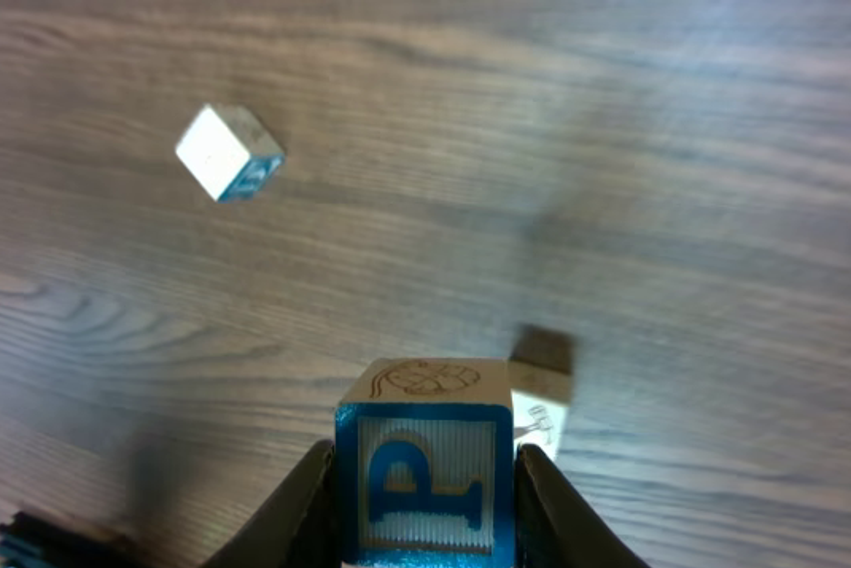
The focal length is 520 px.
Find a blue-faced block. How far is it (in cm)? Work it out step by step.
Pixel: (425, 406)
Edge pixels: (338, 464), (512, 464)
Apparent span = 512 - 338 = 174 px
Actual span ≈ 2.9 cm
Depth = focal length × actual span / apparent span = 520 × 2.9 / 174 = 8.7 cm
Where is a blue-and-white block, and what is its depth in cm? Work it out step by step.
Pixel: (231, 153)
Edge pixels: (196, 119), (263, 185)
Apparent span = √((263 - 196)² + (185 - 119)²) = 94 px
Actual span ≈ 4.1 cm
Depth = focal length × actual span / apparent span = 520 × 4.1 / 94 = 22.7 cm
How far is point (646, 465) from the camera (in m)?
0.234
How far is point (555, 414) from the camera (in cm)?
21.1
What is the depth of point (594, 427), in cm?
23.7
